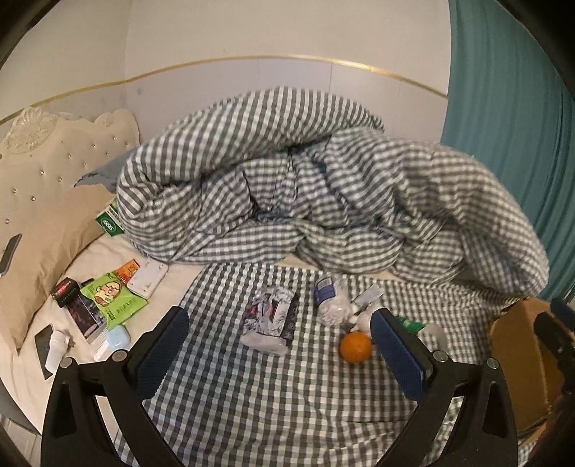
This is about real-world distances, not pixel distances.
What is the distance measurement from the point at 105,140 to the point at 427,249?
60.90 inches

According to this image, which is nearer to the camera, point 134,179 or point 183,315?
point 183,315

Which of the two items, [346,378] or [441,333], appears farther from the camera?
[441,333]

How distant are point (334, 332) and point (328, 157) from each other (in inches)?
13.55

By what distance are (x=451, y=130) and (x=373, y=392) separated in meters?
1.504

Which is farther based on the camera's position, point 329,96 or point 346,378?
point 329,96

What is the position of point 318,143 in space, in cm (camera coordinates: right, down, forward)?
(9.0, -23.3, 46.0)

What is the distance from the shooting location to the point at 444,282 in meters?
0.451

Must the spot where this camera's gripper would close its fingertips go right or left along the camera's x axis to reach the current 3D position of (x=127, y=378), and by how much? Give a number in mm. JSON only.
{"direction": "left", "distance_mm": 52}

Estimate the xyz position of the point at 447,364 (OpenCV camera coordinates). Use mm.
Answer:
(63, 44, 56)

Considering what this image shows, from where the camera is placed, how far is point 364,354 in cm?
31.5

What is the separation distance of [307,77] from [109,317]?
1283 millimetres

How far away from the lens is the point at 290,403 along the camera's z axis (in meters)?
0.271

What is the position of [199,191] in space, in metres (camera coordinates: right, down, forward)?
(-0.168, -0.115, 0.436)

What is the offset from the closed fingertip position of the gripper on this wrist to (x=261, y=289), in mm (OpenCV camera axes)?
(-34, 48, 287)

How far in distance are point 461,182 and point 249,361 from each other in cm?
51.1

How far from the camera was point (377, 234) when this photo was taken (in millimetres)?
474

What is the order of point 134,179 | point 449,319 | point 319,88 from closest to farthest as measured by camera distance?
point 134,179
point 449,319
point 319,88

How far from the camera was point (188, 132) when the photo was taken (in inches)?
12.30

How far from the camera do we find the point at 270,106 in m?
0.350

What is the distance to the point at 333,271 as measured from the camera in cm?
49.1

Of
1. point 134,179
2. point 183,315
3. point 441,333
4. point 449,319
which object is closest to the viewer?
point 183,315

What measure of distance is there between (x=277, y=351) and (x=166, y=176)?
35.3 cm

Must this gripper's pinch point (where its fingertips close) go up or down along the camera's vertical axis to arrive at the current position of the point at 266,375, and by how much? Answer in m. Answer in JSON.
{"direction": "down", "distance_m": 0.171}

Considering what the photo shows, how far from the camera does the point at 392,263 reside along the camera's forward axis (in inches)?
18.91

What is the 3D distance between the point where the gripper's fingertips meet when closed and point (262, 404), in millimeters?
248

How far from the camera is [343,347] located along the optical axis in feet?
1.090
